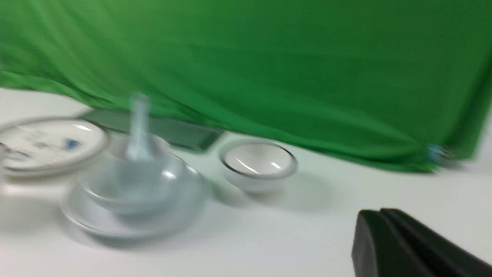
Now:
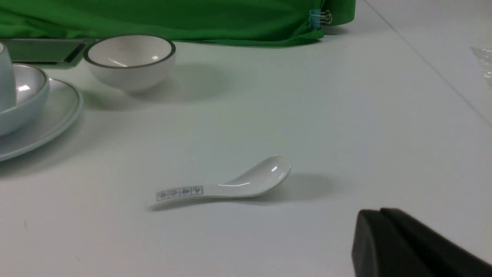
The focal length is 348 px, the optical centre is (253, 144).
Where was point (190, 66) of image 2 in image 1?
[301, 175]
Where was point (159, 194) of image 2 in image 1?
out of view
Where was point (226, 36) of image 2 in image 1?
[339, 150]
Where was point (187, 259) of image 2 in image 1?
out of view
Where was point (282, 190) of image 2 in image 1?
out of view
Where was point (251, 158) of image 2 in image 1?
out of view
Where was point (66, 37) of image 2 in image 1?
[205, 125]
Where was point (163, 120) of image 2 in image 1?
[271, 228]
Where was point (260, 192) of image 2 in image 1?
out of view
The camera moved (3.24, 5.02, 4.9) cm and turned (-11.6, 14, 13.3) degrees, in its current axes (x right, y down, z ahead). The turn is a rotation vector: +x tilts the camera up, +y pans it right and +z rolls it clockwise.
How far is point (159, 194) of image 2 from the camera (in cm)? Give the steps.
In image 1: out of view, so can't triangulate
Depth ≈ 31.4 cm
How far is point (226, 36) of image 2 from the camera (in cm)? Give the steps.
In image 1: (339, 150)
Lens distortion: small
Corrected for the turn = (339, 150) rotated by (11.6, -14, -13.3) degrees = (245, 70)
Disparity in y = 70 − 36 = 34 px
Pixels from centre = 70 − 144 = -74 px
Depth = (focal length × move down − pixels from centre × move ahead) ÷ disparity = (348 × 5.02 − (-74) × 4.9) ÷ 34 = (1746.96 − (-362.6)) ÷ 34 = 2109.56 ÷ 34 = 62.0 cm
